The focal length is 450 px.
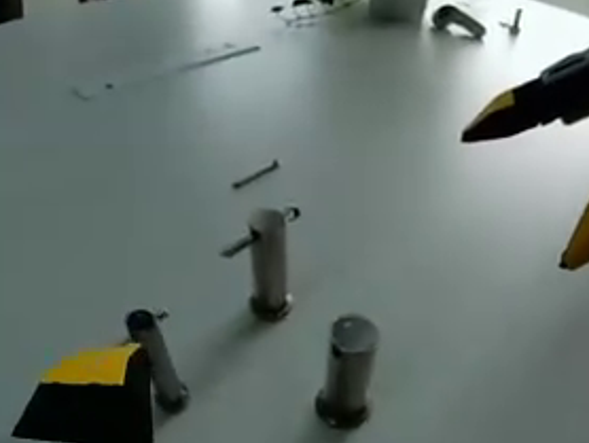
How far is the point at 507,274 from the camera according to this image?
0.290 metres

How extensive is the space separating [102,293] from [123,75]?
1.273 ft

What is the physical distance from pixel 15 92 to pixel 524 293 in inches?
24.31

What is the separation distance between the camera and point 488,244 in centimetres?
31.6

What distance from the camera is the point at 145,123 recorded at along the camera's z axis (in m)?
0.445

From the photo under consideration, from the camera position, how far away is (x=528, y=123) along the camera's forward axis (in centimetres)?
26.7

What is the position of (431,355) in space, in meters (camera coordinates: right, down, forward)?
(0.074, 0.077, 0.239)

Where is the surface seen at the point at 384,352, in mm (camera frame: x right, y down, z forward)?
(47, 74, 242)

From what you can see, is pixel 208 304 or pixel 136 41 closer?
pixel 208 304

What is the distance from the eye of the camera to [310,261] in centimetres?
30.0

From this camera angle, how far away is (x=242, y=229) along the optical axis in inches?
12.75

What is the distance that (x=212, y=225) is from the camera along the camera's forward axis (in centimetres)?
32.5

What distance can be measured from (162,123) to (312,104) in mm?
172

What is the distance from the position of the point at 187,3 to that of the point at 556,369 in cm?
100.1

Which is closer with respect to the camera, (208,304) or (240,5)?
(208,304)

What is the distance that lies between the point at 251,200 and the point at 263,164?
0.184 feet

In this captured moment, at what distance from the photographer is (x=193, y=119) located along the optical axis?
459mm

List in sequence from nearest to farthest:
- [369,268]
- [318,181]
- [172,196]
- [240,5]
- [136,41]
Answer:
[369,268], [172,196], [318,181], [136,41], [240,5]

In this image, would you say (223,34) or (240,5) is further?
(240,5)

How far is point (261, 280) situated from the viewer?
246 mm

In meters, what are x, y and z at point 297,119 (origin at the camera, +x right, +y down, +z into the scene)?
(0.002, -0.106, 0.467)

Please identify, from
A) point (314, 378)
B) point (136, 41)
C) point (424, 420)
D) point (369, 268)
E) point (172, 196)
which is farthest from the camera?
point (136, 41)

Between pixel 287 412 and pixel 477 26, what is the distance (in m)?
0.905
